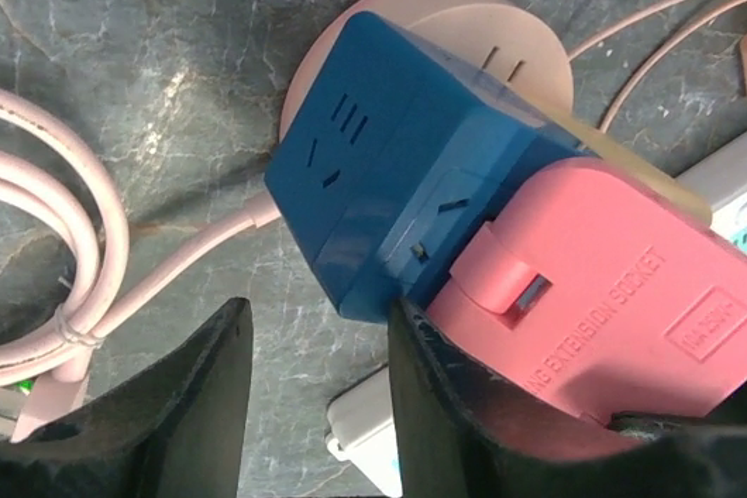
<question>If the camera pans right, will the pink plug drift toward the middle of the frame?</question>
<answer>yes</answer>
<question>What sign is the pink plug's horizontal offset from centre if leftward counts as positive, negative or positive?</question>
<answer>negative</answer>
<question>If you rotated this photo by 180 degrees, would the blue cube near (395,172) be the higher of the two, compared with the pink plug?</question>
<answer>no</answer>
